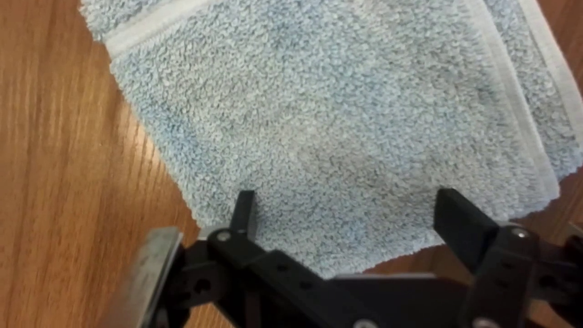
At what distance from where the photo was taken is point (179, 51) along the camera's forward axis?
163 mm

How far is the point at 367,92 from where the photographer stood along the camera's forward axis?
0.165 metres

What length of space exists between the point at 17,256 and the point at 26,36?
0.127 metres

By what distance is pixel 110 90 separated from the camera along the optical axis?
0.565ft

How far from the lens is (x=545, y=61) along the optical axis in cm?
16.1

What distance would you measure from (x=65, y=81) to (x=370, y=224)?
0.176 meters

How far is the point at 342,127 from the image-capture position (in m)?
0.170

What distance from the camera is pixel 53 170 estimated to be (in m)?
0.185

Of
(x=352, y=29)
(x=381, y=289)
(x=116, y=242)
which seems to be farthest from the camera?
(x=116, y=242)

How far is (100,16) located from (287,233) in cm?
14.4

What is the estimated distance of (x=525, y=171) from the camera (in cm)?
16.9

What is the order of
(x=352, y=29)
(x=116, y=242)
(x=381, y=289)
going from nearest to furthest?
(x=381, y=289) < (x=352, y=29) < (x=116, y=242)

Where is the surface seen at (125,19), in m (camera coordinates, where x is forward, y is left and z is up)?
(0.160, 0.079, 0.070)

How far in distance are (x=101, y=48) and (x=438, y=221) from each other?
0.185 metres

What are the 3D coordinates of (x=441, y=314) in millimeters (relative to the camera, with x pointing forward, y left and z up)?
(81, -36, -36)

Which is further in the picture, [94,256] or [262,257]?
[94,256]

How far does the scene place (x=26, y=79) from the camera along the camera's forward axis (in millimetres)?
172

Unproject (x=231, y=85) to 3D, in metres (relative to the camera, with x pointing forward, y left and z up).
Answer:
(0.166, 0.030, 0.040)

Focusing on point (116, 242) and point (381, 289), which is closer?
point (381, 289)

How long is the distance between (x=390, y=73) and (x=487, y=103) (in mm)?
50

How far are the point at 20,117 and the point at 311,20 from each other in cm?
16.1

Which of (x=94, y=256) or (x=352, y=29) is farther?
(x=94, y=256)

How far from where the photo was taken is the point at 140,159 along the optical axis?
0.181 m
